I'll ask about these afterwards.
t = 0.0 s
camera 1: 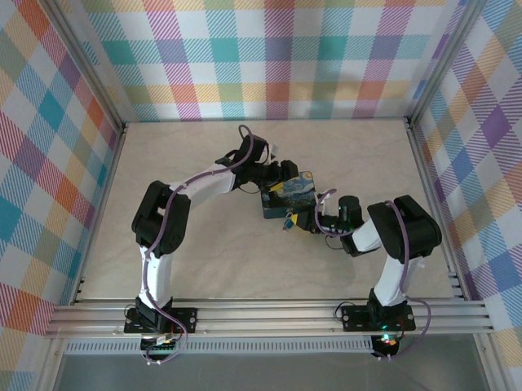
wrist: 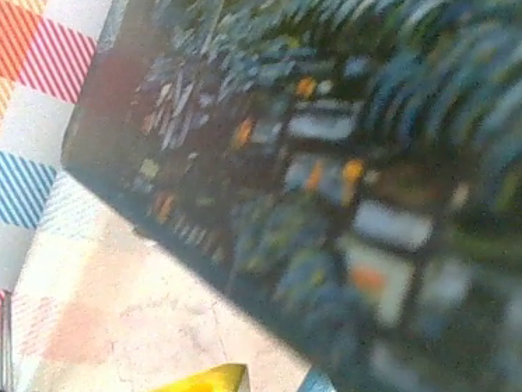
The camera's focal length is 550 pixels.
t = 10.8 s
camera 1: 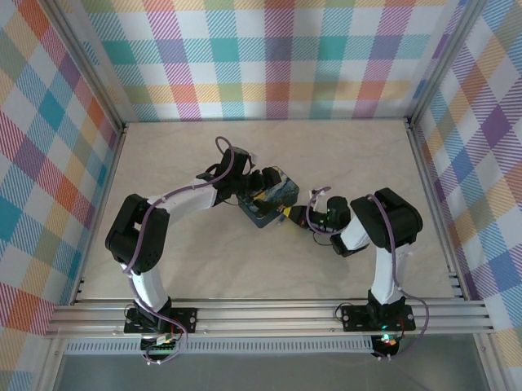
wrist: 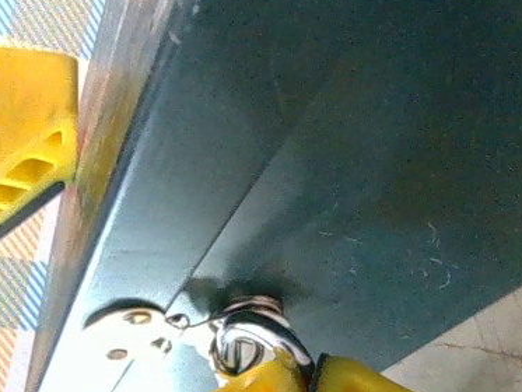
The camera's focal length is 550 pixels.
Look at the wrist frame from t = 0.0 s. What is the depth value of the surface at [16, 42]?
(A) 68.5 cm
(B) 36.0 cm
A
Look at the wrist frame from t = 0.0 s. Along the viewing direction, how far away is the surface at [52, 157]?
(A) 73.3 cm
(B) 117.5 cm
A
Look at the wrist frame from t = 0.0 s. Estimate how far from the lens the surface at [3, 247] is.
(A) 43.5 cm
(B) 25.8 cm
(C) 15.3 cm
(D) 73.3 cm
D
